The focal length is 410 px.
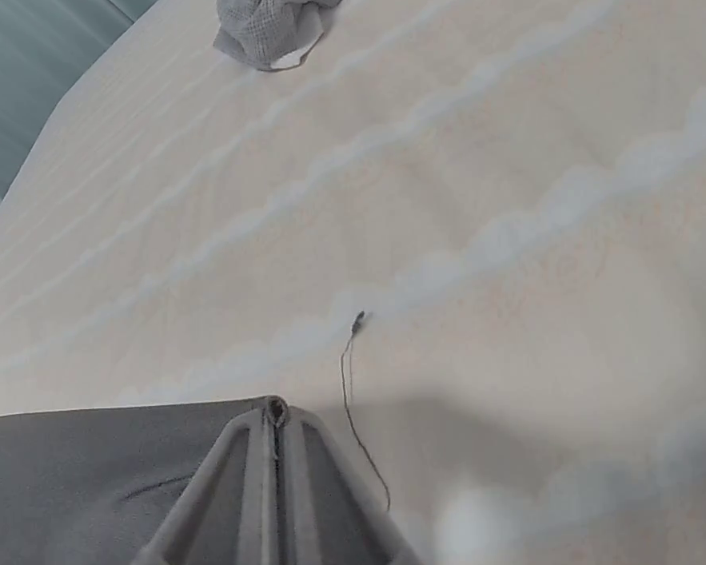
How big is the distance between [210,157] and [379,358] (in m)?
0.199

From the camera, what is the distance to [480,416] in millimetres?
118

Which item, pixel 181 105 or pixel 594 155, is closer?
pixel 594 155

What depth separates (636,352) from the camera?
0.102 metres

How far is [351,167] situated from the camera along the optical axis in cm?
18.8

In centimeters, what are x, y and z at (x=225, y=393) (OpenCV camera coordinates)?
(-5.2, 4.8, 16.9)

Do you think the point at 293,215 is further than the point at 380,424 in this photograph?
Yes

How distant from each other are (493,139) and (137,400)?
0.207m

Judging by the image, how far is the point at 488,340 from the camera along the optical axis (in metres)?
0.126

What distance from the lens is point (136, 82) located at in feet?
1.733

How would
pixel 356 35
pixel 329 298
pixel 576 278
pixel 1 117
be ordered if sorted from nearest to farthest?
pixel 576 278 → pixel 329 298 → pixel 356 35 → pixel 1 117

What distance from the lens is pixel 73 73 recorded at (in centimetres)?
135.7

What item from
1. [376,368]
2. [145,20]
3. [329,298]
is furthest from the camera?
[145,20]

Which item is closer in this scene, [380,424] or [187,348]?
[380,424]

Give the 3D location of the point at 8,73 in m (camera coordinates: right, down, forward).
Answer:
(-1.514, -0.891, 1.276)

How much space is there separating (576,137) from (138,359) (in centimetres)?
23.2

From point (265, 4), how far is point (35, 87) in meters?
1.896

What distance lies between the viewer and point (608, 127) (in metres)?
0.128

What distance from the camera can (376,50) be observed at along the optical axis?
0.216m

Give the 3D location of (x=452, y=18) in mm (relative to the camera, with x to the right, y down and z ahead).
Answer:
(58, -135, 192)

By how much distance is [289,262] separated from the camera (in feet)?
0.601

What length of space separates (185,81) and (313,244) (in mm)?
316
